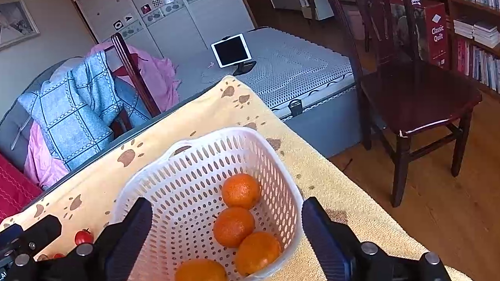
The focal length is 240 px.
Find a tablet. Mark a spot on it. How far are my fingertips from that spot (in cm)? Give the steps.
Where the fingertips would meet: pixel (226, 205), depth ~ 12.9 cm
Tablet: pixel (232, 50), depth ~ 138.2 cm
Forward = object depth - fingertip depth = 138.2 - 12.9 = 125.3 cm
Right of the fingertips ~ 4.7 cm
Down from the fingertips ~ -57.9 cm
Straight-line distance = sqrt(forward**2 + right**2 + down**2) = sqrt(125.3**2 + 4.7**2 + (-57.9)**2) = 138.1 cm
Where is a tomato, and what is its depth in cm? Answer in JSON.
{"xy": [84, 237], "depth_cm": 28.6}
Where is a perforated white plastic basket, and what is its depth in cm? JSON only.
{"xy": [183, 183], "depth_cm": 26.5}
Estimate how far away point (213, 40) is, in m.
3.51
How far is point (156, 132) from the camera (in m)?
0.46
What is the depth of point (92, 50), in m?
2.02
